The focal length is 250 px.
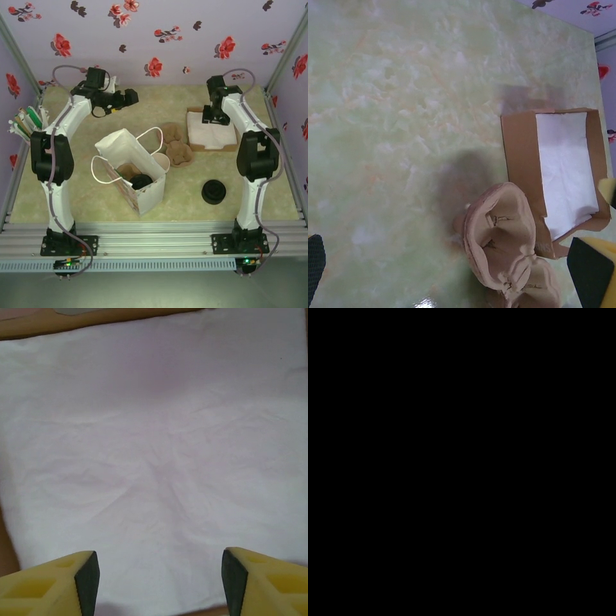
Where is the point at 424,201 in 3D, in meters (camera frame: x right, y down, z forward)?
(-0.043, 0.054, 0.282)

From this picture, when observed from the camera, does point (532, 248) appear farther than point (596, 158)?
No

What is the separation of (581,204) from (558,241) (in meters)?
0.107

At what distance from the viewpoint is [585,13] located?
0.530 meters

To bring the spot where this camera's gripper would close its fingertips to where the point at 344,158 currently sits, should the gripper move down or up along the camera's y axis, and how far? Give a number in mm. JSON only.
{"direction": "up", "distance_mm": 26}

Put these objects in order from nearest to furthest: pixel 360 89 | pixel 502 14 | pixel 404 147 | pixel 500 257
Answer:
1. pixel 360 89
2. pixel 404 147
3. pixel 500 257
4. pixel 502 14

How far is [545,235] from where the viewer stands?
339mm

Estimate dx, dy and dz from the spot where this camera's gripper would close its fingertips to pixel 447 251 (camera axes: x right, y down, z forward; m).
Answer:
(-0.011, 0.085, 0.202)

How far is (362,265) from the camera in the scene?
0.755 feet

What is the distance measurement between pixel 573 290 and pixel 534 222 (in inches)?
9.87

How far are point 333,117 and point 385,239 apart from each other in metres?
0.129

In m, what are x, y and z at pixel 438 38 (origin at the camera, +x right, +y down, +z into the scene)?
(-0.030, -0.146, 0.315)

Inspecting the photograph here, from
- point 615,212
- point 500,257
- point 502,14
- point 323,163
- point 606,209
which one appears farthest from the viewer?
point 615,212

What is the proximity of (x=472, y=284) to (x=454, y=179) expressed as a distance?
0.134 meters

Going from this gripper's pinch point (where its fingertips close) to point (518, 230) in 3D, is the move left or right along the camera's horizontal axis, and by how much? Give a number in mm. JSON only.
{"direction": "right", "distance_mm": 78}

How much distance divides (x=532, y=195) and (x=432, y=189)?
5.47 inches

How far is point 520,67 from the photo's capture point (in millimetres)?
427

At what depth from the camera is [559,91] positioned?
50.7cm

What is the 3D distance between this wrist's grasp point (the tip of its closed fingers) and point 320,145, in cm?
17.3

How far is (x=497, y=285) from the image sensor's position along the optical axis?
274 millimetres

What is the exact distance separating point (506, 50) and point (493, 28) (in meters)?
0.039

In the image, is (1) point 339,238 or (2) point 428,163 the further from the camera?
(2) point 428,163

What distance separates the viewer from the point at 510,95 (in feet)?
1.320

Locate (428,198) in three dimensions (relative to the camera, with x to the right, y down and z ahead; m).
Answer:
(-0.039, 0.051, 0.285)

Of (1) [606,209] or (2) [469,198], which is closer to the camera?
(2) [469,198]

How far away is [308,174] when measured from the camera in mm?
206

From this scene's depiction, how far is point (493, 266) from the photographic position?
29.6 centimetres
